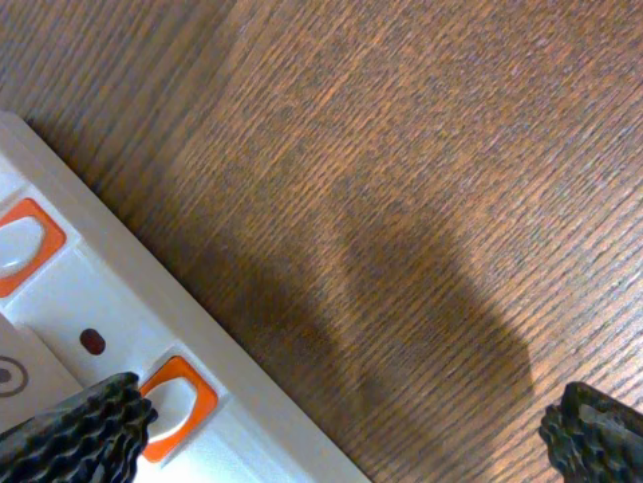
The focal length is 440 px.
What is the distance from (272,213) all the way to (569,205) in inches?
2.91

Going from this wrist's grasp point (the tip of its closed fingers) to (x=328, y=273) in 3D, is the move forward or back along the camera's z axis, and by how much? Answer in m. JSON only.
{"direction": "forward", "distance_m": 0.021}

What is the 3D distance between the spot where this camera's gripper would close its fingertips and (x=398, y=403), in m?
0.03

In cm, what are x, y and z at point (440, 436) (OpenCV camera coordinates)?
(3.1, 5.1, 11.1)

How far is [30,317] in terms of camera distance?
0.11 metres

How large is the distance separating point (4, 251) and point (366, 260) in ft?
0.29

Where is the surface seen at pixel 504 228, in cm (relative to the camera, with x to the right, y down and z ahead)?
(4.4, -0.3, 10.2)

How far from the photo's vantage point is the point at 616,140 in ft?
0.30

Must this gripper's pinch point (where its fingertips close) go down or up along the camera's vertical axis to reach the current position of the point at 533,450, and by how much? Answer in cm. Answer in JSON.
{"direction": "down", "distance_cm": 1.8}

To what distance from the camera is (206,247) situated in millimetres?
124

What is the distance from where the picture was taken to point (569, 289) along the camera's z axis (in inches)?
3.89

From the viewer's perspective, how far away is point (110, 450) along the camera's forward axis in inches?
3.42

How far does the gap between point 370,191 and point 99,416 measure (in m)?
0.07

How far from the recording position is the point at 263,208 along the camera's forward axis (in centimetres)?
11.9

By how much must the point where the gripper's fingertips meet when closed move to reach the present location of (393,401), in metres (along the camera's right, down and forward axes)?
(0.012, 0.008, 0.019)

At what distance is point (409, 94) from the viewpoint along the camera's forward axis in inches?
4.11

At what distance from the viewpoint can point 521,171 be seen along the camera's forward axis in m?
0.10

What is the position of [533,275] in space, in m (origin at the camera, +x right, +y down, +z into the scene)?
(0.051, 0.008, 0.101)

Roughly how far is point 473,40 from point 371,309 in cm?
7.0

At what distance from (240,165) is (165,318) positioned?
0.04 meters

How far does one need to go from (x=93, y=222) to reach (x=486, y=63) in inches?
4.18

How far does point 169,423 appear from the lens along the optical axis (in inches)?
4.07

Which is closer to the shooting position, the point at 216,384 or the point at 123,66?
the point at 216,384

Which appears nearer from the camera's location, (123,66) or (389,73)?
(389,73)
